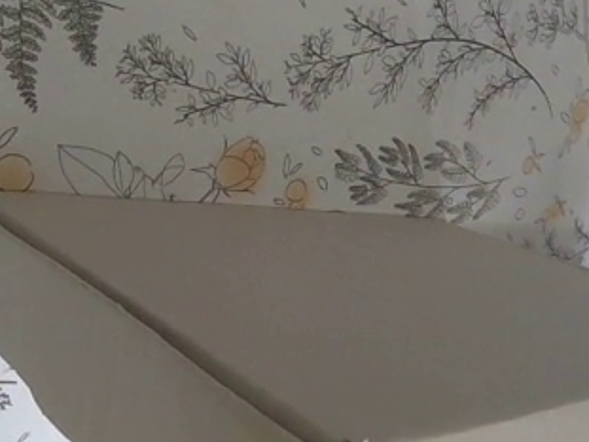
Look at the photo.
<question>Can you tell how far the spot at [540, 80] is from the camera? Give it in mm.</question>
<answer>~331 mm</answer>
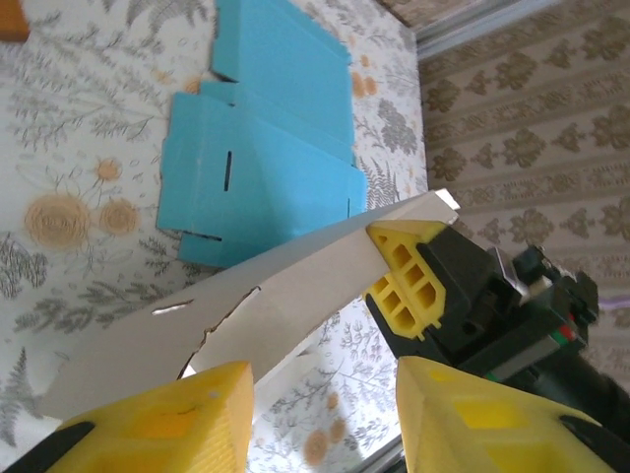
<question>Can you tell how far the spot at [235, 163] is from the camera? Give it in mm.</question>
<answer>~371 mm</answer>
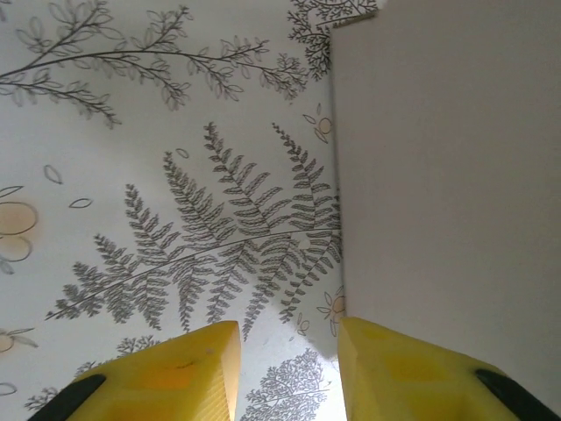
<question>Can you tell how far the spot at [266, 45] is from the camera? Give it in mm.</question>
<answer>~137 mm</answer>
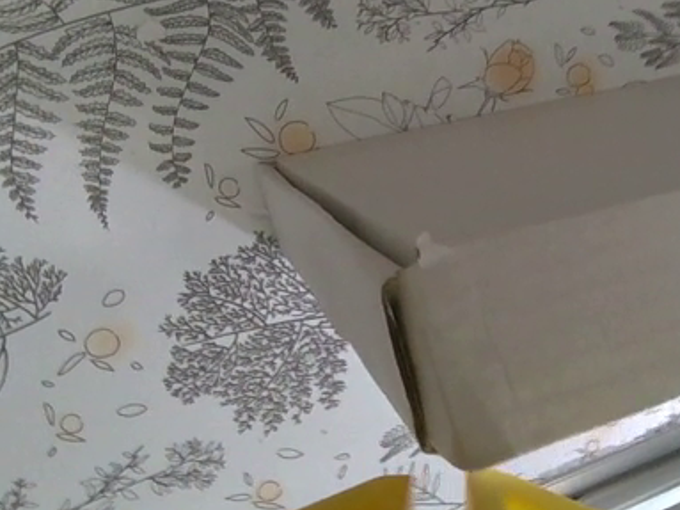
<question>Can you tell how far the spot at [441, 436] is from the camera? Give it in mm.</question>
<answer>~90 mm</answer>
